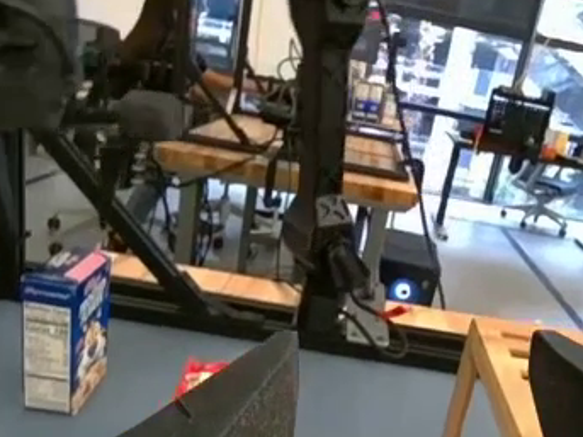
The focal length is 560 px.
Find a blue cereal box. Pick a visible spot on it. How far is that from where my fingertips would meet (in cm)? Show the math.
Where the fingertips would meet: pixel (429, 362), depth ≈ 10.9 cm
Blue cereal box: pixel (63, 289), depth ≈ 42.6 cm
Ahead = object depth - fingertip depth = 42.6 - 10.9 = 31.7 cm
Right of the fingertips ≈ -25.2 cm
Down from the fingertips ≈ -0.1 cm
Total distance = sqrt(ahead^2 + right^2 + down^2) = sqrt(31.7^2 + (-25.2)^2 + (-0.1)^2) = 40.5 cm
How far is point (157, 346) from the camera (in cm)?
59.5
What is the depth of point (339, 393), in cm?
57.8
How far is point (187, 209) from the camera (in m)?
1.665
